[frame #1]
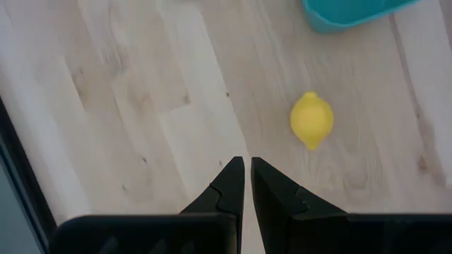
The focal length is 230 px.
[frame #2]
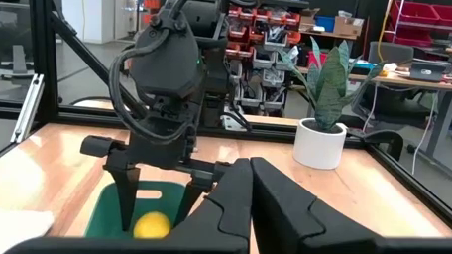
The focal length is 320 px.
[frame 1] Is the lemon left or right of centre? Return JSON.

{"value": "right"}

